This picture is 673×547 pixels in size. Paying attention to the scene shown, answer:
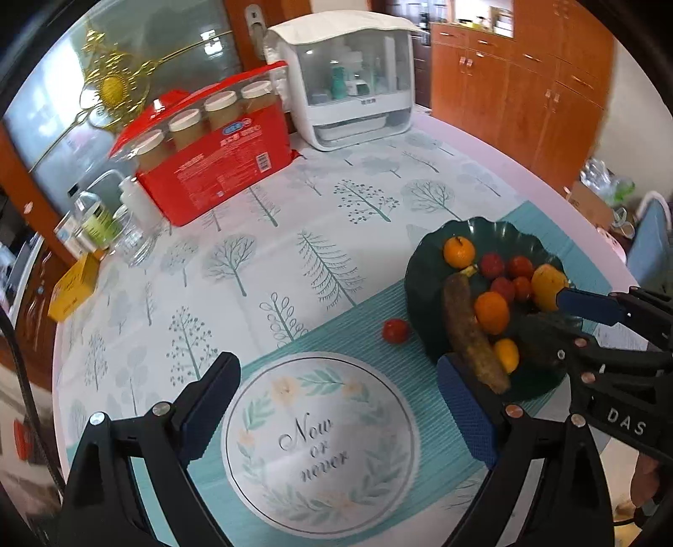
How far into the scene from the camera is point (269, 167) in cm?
45.5

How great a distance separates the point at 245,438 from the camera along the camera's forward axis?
0.740 ft

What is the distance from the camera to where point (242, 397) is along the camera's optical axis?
25.1 cm

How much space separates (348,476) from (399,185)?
0.414 m

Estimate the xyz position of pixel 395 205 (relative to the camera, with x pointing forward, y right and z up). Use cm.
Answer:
(37.5, 9.2, 12.1)

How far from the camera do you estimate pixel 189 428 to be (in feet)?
0.214

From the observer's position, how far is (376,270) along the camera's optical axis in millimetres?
317

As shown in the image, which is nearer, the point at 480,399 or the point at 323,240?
the point at 480,399

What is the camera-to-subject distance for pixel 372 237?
0.346 meters

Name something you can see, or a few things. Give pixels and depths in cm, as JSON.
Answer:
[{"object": "dark green scalloped plate", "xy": [428, 274], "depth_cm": 28.6}]

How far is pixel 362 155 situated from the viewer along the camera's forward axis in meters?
0.466

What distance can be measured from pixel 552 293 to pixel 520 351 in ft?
0.266

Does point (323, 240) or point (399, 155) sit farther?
point (399, 155)

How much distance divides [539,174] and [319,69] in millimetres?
1748

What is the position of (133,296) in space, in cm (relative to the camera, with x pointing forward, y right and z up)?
(35.4, -35.3, -2.0)

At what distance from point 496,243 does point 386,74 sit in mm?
396

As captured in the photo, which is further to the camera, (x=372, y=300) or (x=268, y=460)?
(x=372, y=300)

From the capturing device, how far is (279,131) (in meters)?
0.407
